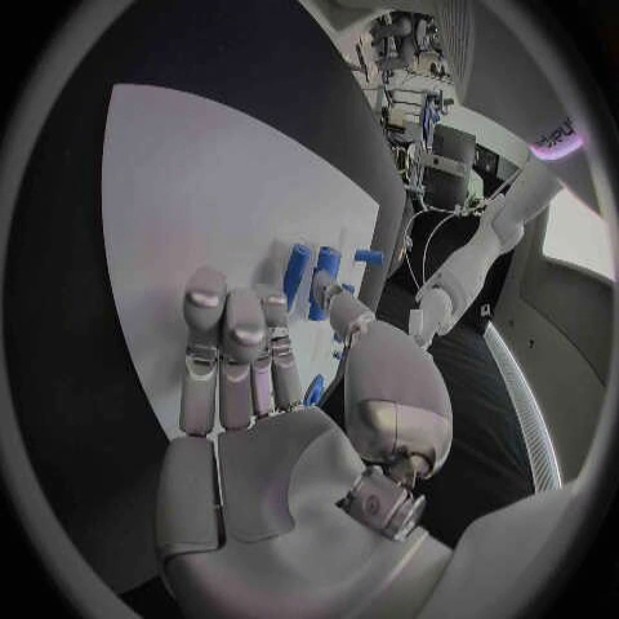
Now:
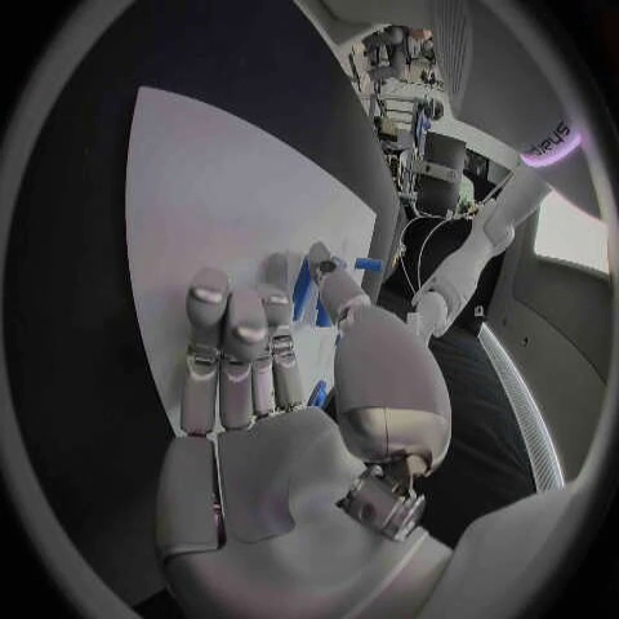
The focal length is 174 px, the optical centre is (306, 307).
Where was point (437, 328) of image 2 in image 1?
[442, 326]
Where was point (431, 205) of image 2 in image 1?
[439, 199]
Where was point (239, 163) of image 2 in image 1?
[228, 155]
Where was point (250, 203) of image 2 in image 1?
[241, 196]
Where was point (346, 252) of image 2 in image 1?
[344, 242]
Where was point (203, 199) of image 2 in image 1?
[190, 195]
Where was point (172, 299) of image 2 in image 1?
[160, 299]
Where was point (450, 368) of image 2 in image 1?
[453, 365]
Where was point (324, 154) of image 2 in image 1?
[324, 143]
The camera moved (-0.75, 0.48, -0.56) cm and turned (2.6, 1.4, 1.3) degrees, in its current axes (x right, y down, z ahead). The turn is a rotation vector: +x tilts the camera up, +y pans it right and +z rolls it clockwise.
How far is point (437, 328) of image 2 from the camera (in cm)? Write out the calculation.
In image 1: (442, 326)
Lens distortion: too large to triangulate
Depth by eye ≈ 37.3 cm
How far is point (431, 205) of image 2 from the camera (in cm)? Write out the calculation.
In image 1: (439, 199)
Lens distortion: too large to triangulate
Depth by eye ≈ 101.0 cm
